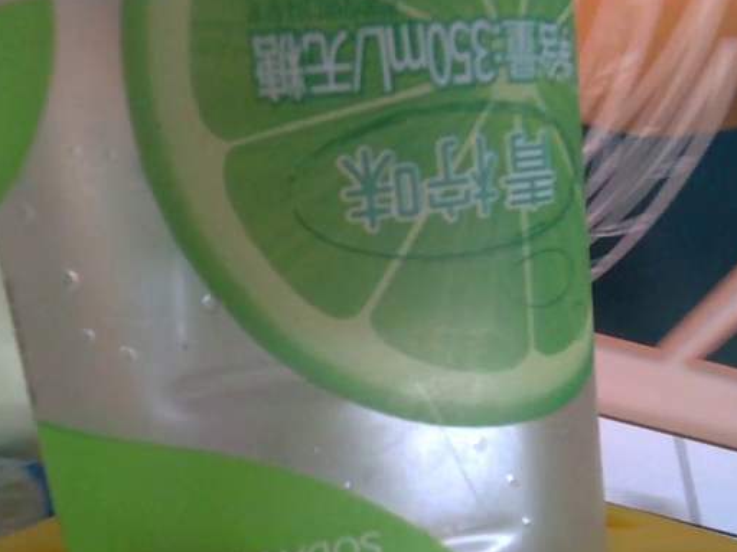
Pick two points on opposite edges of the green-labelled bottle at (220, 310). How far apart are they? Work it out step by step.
Physical size ~ 5.7 cm
Opposite edges: (15, 323), (590, 287)
Size in the image = sqrt((590 - 15)**2 + (323 - 287)**2) = 576 px
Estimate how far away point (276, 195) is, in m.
0.049
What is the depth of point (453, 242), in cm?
5.1
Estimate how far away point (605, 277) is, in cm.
48.0
